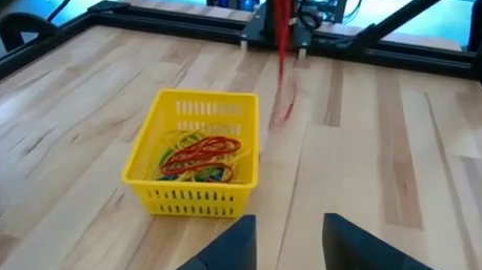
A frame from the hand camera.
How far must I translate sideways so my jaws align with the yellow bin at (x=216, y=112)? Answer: Left by 0.065m
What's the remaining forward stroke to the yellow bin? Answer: Approx. 0.302m
